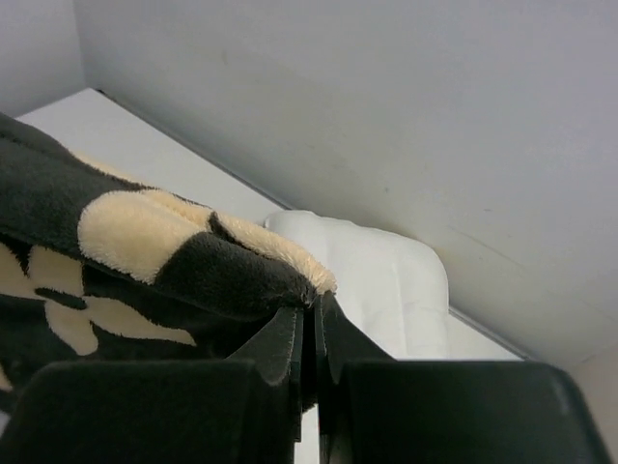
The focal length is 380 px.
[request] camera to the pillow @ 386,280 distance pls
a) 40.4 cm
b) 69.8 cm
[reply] b
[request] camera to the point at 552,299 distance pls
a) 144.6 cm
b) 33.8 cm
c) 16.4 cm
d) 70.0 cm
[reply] d
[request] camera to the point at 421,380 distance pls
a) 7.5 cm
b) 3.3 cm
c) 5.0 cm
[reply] b
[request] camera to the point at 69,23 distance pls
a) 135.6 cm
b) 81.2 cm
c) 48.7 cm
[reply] b
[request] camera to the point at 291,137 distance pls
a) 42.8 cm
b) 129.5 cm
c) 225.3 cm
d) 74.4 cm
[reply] d
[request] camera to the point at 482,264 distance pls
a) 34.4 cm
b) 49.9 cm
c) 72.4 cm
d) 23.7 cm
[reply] c
